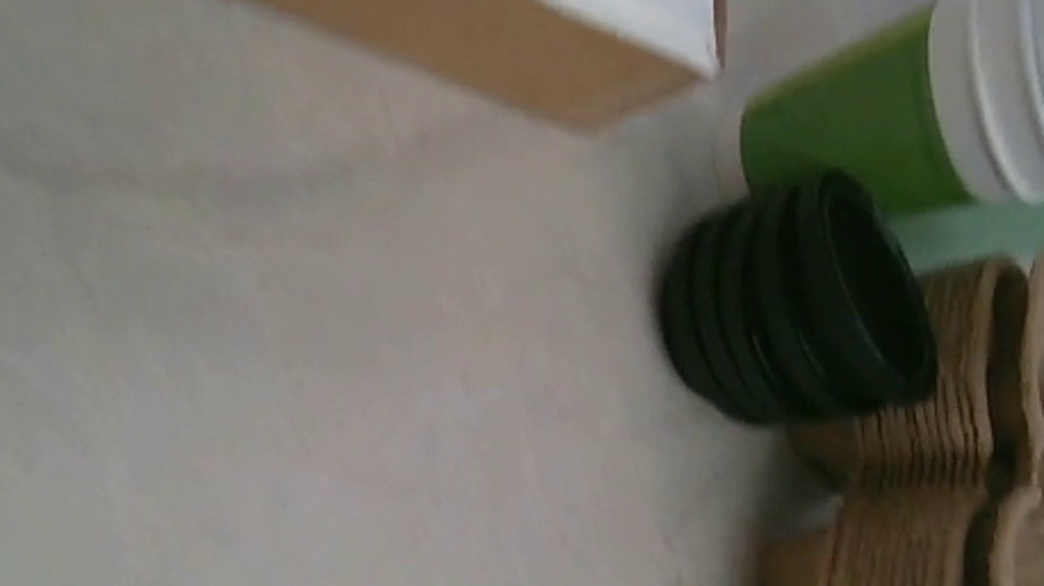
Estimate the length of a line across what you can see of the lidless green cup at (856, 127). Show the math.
True span ≈ 8.6 cm
Edges: (722, 159), (935, 109)
Span in pixels = √((935 - 722)² + (159 - 109)²) = 219 px
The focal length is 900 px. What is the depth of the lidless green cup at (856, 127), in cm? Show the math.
Depth = focal length · true span / span in pixels = 900 · 8.6 / 219 = 35.3 cm
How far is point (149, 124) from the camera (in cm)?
22.3
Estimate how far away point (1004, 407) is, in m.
0.330
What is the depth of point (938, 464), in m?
0.342
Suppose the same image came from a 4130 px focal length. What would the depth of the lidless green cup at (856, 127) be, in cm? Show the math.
Depth = focal length · true span / span in pixels = 4130 · 8.6 / 219 = 162.2 cm
